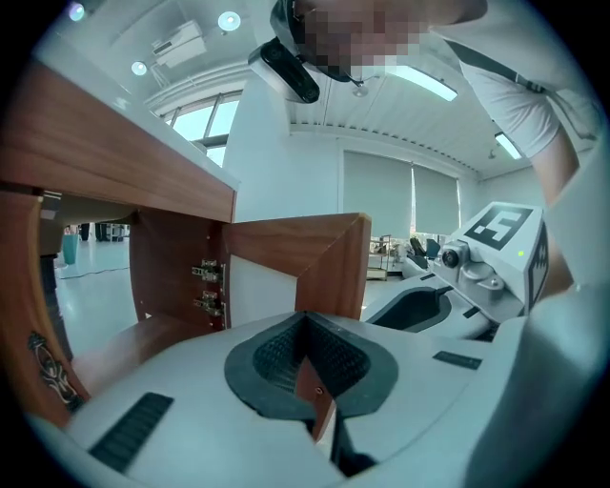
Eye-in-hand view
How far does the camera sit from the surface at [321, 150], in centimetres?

275.9 cm.

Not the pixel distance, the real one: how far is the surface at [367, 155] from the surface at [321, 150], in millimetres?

1119 mm.

